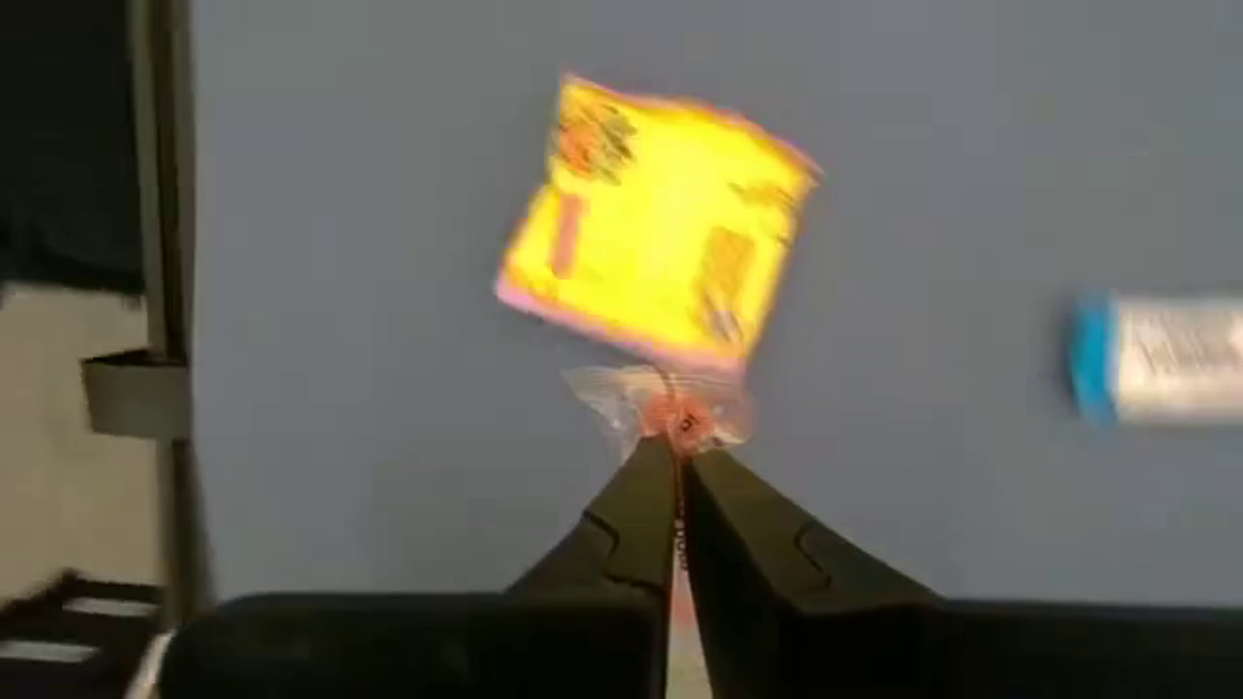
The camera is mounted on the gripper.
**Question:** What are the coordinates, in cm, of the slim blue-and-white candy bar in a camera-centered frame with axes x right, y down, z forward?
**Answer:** (16.3, -0.2, 19.1)

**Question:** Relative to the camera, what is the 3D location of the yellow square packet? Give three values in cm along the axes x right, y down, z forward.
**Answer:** (0.6, -2.7, 18.2)

